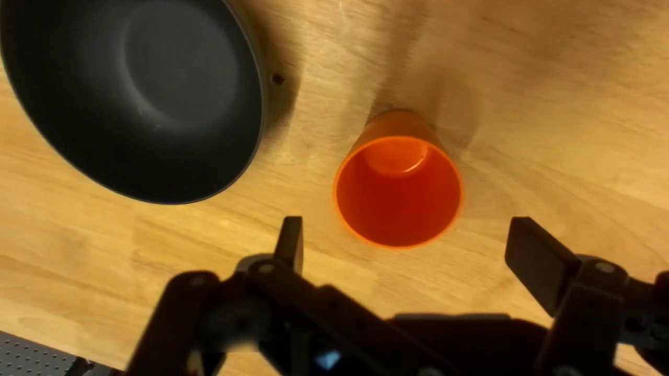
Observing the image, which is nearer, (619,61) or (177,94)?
(619,61)

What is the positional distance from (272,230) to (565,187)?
9.81 inches

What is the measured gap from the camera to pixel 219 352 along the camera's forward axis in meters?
0.11

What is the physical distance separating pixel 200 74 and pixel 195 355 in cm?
25.8

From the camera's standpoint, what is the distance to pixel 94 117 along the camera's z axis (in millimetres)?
298

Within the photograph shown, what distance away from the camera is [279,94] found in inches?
11.64

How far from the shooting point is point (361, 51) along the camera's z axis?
0.27m

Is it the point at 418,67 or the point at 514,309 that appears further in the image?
the point at 514,309

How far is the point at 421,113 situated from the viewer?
0.940 feet

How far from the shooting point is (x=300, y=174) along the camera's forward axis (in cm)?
32.6

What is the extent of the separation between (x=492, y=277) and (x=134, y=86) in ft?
1.13

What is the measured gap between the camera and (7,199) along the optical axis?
0.39 m

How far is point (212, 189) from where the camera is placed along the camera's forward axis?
278 millimetres

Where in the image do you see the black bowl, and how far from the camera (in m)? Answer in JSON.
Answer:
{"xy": [136, 99], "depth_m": 0.311}

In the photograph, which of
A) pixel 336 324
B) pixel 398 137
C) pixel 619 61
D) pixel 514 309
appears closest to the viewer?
pixel 336 324

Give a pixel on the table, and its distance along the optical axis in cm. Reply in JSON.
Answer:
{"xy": [183, 234], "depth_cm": 37.9}

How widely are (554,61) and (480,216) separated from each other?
12.8 centimetres

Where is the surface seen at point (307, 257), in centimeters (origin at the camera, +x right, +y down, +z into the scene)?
(-2.8, 6.6, 36.9)

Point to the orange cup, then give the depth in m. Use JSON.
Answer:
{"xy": [398, 183], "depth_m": 0.296}

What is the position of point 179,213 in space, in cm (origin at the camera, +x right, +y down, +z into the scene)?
(-15.0, 2.3, 36.7)
